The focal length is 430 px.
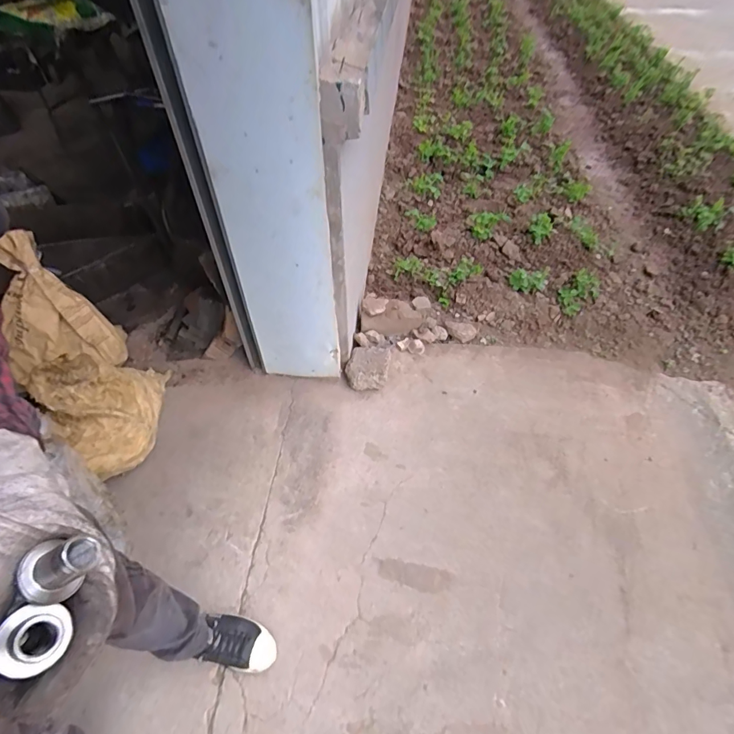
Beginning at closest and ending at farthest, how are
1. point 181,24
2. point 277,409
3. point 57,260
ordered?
1. point 181,24
2. point 277,409
3. point 57,260

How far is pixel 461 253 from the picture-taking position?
2.328 metres

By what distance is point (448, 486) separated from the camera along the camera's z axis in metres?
1.440

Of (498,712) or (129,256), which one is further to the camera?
(129,256)

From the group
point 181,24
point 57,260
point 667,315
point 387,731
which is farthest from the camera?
point 667,315

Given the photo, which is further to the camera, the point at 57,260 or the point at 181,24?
the point at 57,260

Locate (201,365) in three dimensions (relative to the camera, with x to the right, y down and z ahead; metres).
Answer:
(-0.656, -0.006, 1.688)

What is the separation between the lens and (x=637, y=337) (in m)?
2.083

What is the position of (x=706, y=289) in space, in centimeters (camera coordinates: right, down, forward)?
(184.0, -42.2, 231.0)

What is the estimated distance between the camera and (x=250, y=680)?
1.050 m

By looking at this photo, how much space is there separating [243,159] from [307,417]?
2.812ft

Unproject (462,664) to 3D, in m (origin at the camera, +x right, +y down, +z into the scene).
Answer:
(0.255, 0.793, 1.136)

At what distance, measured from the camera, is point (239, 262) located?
3.931 feet

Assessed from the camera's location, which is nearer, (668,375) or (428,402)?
(428,402)

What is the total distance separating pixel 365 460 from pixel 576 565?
29.24 inches

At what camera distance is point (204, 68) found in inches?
31.71

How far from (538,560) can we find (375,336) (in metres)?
0.998

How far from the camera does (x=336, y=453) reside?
1.424m

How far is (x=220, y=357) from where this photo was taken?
5.537ft

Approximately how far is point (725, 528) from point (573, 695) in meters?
0.887

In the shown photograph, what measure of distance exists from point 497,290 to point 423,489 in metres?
1.141

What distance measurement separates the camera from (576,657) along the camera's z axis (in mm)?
1185

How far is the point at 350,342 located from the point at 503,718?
4.024 ft
